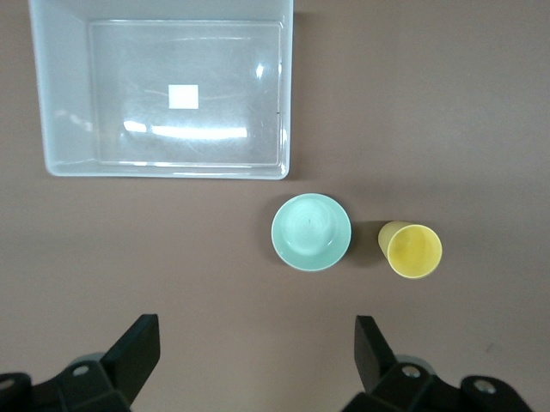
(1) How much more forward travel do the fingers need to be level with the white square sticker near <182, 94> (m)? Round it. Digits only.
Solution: 0.37
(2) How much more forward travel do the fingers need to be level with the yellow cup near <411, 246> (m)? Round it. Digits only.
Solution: 0.36
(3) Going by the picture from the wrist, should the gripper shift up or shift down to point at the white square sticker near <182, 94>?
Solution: up
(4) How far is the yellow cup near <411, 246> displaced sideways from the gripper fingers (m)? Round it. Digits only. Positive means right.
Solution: +0.22
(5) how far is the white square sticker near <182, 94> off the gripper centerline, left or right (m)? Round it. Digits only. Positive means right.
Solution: -0.14
